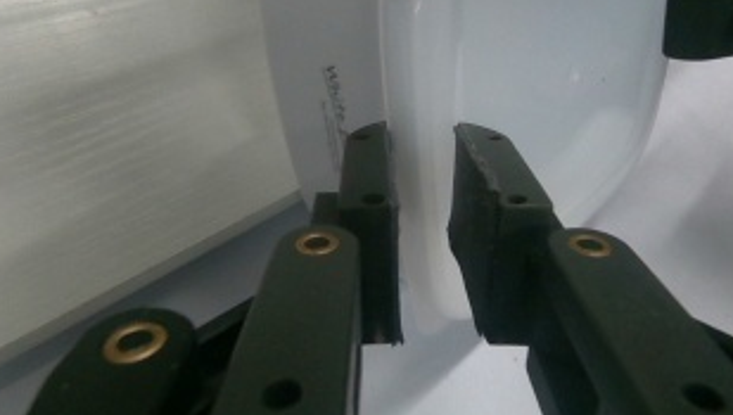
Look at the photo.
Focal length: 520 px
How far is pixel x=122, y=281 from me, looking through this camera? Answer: about 14.1 centimeters
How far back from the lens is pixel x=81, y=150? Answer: about 15.5 centimeters
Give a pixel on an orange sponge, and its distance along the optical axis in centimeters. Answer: not visible
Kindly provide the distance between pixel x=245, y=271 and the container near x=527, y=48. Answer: about 11.0 centimeters
